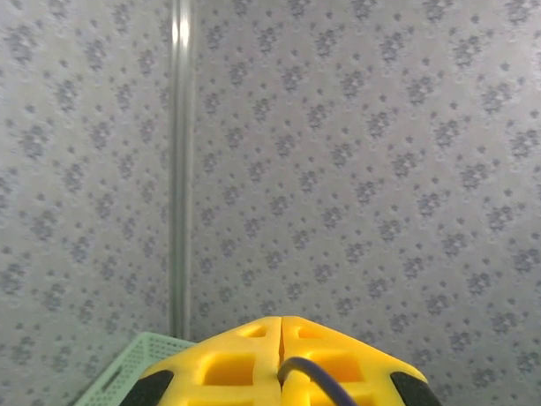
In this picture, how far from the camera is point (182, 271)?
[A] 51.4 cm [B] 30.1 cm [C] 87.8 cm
C
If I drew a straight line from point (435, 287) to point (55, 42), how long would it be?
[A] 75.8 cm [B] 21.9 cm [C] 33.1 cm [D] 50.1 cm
A
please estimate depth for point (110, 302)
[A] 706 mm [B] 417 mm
A
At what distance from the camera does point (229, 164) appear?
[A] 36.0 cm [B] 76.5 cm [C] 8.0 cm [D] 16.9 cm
B
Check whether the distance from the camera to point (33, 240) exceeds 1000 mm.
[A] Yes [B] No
B
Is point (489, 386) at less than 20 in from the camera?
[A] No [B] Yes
A
